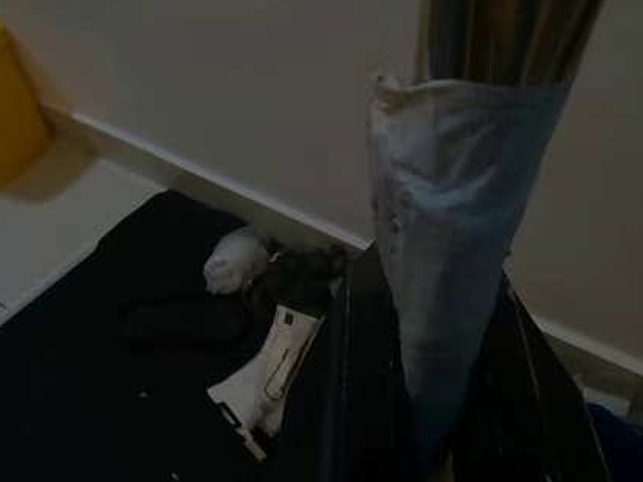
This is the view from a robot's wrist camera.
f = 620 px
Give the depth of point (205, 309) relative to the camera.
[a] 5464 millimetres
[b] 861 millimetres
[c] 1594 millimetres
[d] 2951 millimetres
[b] 861 millimetres

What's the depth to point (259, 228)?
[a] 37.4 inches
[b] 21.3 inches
[a] 37.4 inches

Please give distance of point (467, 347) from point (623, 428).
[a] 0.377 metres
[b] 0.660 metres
[b] 0.660 metres

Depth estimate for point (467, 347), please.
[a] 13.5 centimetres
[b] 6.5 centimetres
[b] 6.5 centimetres

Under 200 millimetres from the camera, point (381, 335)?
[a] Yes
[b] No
[a] Yes

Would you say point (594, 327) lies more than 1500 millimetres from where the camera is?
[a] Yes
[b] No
[b] No

